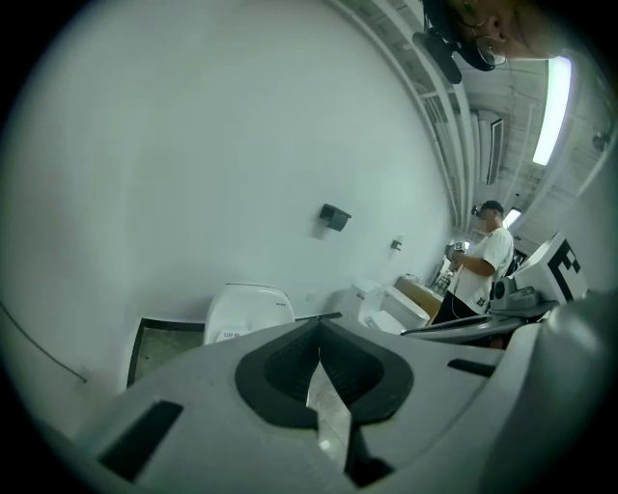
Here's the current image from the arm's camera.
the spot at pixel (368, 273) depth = 1596 mm
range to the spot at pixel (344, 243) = 1179 mm
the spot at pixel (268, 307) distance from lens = 652 mm
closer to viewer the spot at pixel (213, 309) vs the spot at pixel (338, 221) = The spot at pixel (213, 309)
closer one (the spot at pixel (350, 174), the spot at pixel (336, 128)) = The spot at pixel (336, 128)
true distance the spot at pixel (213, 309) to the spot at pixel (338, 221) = 821 mm
